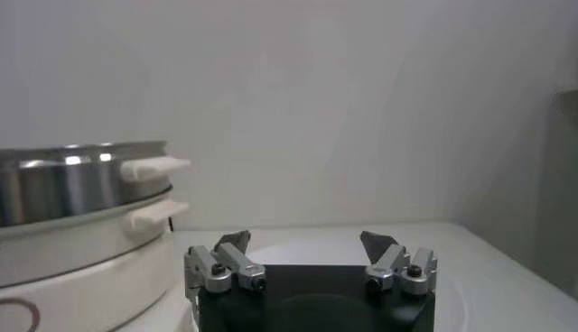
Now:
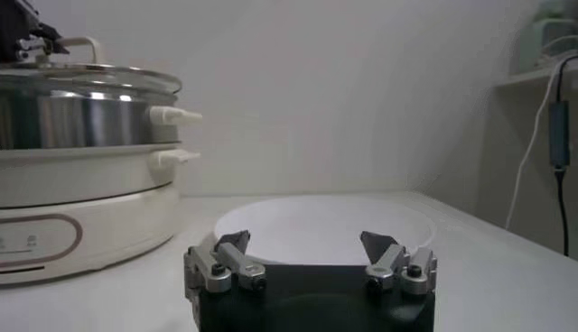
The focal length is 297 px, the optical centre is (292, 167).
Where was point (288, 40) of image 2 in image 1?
[300, 59]
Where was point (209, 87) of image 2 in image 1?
[218, 116]
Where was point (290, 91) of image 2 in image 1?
[304, 115]
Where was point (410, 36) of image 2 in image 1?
[443, 43]
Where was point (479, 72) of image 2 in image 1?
[534, 79]
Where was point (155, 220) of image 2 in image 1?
[135, 286]
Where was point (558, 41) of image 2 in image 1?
out of view
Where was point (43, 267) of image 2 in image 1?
out of view
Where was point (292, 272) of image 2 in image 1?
on the gripper
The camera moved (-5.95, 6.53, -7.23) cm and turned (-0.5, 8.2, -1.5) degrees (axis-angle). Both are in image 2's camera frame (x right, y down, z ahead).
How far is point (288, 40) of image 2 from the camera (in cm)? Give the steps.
In image 1: (300, 59)
Lens distortion: small
Corrected for the turn = (300, 59) rotated by (0.5, -8.2, 1.5) degrees = (260, 55)
Disparity in x = 260 - 288 = -28 px
Pixels from centre = 260 - 292 = -32 px
Depth = (focal length * move right - pixels from centre * move ahead) / disparity = (297 * (-5.95) - (-32) * (-7.23)) / (-28) = (-1767.15 - 231.36) / (-28) = -1998.51 / (-28) = 71.4 cm
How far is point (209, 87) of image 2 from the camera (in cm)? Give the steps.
In image 1: (218, 116)
Lens distortion: small
Corrected for the turn = (218, 116) rotated by (0.5, -8.2, 1.5) degrees = (172, 108)
Disparity in x = 172 - 209 = -37 px
Pixels from centre = 172 - 292 = -120 px
Depth = (focal length * move right - pixels from centre * move ahead) / disparity = (297 * (-5.95) - (-120) * (-7.23)) / (-37) = (-1767.15 - 867.6) / (-37) = -2634.75 / (-37) = 71.2 cm
